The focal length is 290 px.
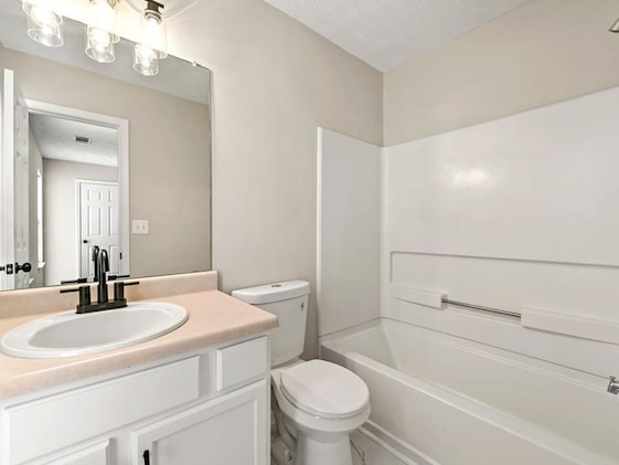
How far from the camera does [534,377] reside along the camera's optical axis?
1.59m

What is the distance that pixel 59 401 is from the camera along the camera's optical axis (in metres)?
0.65

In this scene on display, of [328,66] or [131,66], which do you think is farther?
[328,66]

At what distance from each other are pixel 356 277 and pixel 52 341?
5.62 ft

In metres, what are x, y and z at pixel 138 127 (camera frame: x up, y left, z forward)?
(0.47, 0.77, 1.31)

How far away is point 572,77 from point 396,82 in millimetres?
1111

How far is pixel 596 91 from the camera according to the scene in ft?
4.76

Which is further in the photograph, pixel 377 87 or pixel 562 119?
pixel 377 87

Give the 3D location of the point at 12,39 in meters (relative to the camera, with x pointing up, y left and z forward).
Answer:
(0.68, 1.05, 1.02)

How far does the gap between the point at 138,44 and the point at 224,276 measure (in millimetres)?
1126

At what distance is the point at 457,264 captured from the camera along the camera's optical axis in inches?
76.8

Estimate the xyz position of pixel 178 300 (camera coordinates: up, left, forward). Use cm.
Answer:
(-29, 56, 123)

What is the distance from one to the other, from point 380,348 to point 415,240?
86cm

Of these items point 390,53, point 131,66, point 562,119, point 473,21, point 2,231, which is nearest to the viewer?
point 2,231

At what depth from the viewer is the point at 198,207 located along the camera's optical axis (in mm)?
1438

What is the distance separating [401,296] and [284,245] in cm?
106

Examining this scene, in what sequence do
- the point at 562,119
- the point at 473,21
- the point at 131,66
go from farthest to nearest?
the point at 473,21 → the point at 562,119 → the point at 131,66

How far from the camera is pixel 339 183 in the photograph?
2043 mm

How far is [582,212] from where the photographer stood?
1.48 meters

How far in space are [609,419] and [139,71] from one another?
2660 mm

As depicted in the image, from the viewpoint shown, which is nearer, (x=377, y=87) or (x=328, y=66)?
(x=328, y=66)

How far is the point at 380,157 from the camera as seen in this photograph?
235 centimetres

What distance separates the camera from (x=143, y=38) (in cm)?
125
